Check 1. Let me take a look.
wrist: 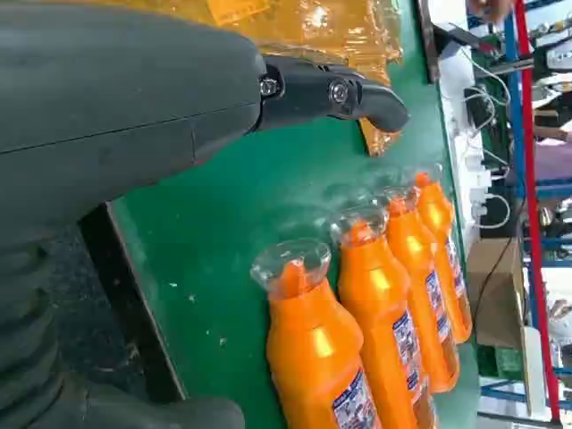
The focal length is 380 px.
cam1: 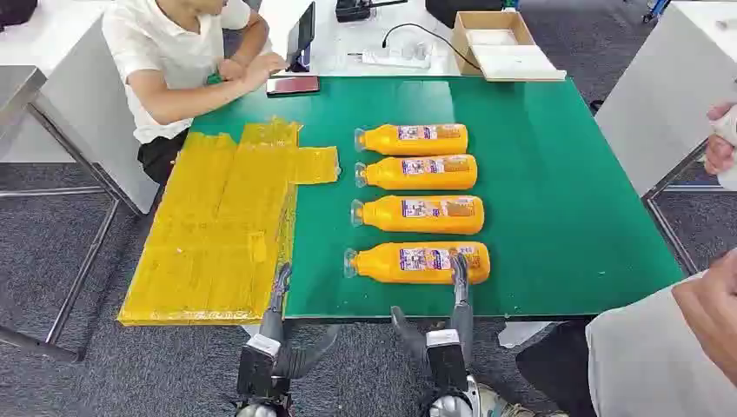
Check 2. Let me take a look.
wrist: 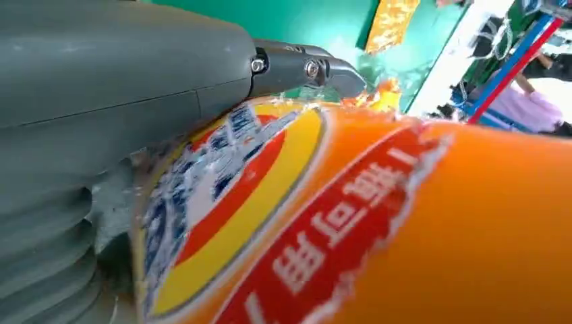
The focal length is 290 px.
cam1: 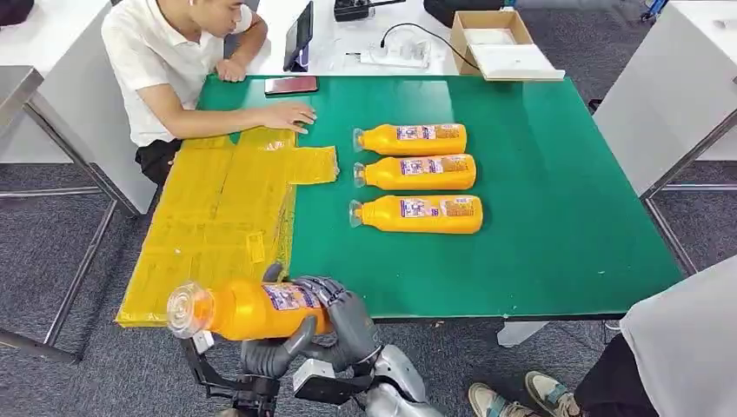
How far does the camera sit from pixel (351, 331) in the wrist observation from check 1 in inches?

11.6

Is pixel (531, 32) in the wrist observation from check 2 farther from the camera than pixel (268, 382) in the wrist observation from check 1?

yep

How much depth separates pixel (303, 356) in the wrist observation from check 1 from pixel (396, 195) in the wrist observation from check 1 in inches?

7.3

